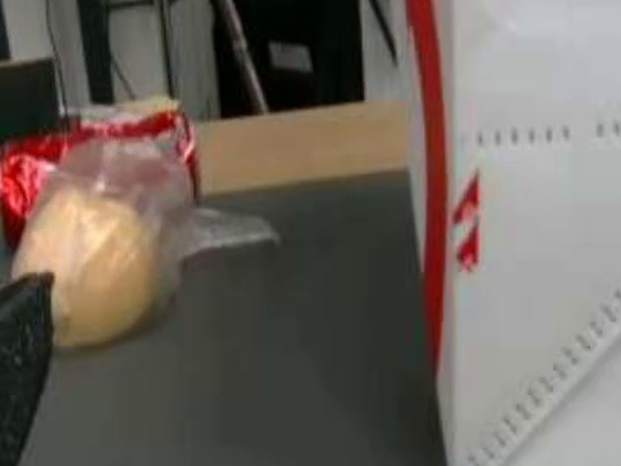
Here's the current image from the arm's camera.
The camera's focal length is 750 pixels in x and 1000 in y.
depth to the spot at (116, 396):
354 mm
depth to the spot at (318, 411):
323 mm
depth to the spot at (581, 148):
217 mm
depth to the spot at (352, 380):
341 mm
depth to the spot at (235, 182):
618 mm
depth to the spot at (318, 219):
523 mm
